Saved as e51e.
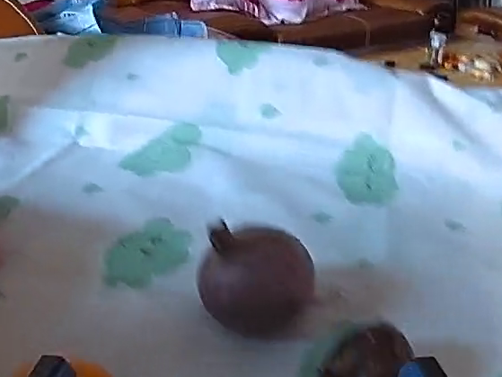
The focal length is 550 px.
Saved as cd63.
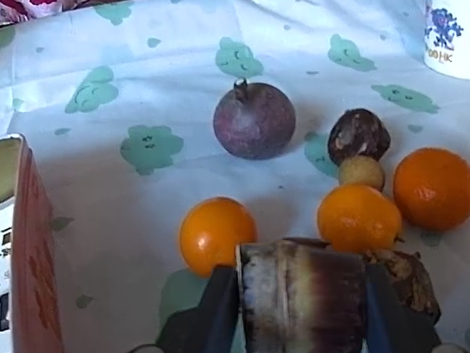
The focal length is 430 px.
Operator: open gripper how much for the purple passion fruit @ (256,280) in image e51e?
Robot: 2.0 in.
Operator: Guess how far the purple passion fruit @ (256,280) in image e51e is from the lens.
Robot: 8.9 in.
